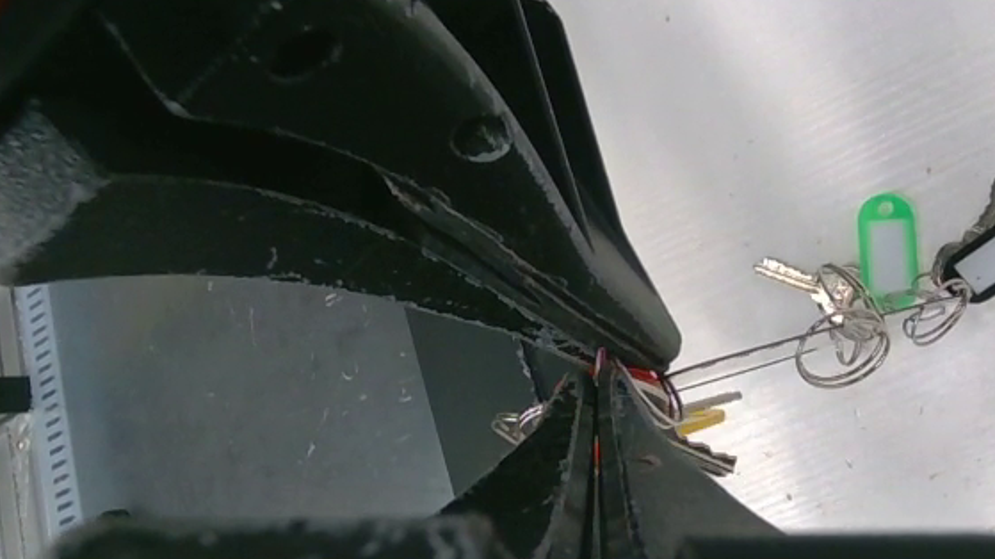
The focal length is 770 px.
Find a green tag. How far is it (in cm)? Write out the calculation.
Location: (889, 223)
Endpoints: (884, 193), (891, 308)
Size in the image = √((891 - 884)² + (308 - 193)²) = 115 px
Actual size ≈ 4.8 cm
Depth = focal length · actual size / size in the image = 770 · 4.8 / 115 = 32.1 cm
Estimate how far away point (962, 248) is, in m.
0.299
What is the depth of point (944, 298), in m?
0.304
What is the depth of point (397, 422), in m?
0.427
